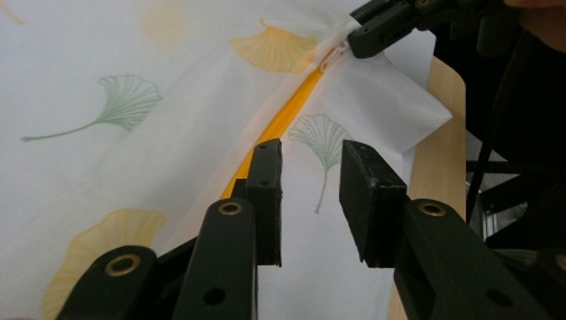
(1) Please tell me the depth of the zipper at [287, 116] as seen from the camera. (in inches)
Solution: 7.8 in
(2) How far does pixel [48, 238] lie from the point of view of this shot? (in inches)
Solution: 4.5 in
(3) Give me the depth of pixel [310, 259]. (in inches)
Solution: 6.2 in
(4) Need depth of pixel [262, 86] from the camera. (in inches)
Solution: 7.8 in
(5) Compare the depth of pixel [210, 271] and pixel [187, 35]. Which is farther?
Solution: Pixel [187, 35]
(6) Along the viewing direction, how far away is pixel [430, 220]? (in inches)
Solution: 2.6 in
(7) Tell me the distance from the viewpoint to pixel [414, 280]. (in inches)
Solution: 2.7 in
